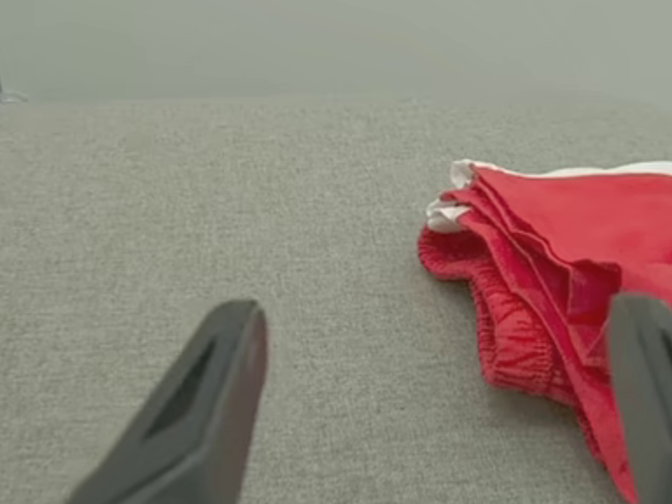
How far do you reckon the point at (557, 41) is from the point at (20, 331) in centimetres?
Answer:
~66.3 cm
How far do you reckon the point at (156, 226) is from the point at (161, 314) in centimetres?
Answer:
~5.9 cm
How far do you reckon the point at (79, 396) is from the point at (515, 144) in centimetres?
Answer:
~26.7 cm
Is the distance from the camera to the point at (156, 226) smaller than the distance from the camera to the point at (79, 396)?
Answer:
nope
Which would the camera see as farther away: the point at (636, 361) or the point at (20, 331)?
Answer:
the point at (20, 331)
